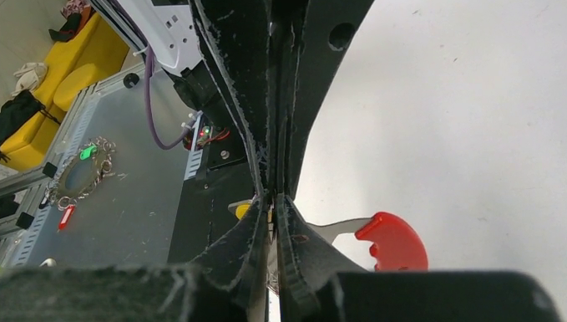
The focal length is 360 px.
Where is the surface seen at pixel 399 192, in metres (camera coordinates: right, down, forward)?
(0.128, 0.035, 0.401)

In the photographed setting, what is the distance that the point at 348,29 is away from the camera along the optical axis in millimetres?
105

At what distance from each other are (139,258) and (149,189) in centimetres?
12.6

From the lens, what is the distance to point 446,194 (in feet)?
1.241

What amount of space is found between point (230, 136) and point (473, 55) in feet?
1.182

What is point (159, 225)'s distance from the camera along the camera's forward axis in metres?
0.540

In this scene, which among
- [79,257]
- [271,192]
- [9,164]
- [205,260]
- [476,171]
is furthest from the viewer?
[9,164]

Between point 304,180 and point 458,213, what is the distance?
18.4cm

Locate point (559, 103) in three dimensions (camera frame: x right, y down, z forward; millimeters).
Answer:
(289, -61, 382)

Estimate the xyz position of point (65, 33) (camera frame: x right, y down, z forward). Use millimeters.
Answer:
(-1741, -1020, 2806)

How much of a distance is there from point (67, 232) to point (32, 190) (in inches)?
8.76

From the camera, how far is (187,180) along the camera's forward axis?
56.6cm

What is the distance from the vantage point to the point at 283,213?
0.118 m

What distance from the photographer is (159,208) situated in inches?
22.06

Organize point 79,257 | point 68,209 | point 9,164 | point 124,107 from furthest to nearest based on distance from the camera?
point 9,164 > point 124,107 > point 68,209 > point 79,257

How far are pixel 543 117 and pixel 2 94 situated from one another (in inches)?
120.96

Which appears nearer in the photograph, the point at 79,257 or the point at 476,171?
the point at 476,171

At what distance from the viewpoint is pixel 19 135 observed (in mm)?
2155

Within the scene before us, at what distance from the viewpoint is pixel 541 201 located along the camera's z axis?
1.104 ft

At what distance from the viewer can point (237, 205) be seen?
48.6 cm

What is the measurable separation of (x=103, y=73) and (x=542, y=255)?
9.200ft

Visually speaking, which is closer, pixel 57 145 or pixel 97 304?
pixel 97 304
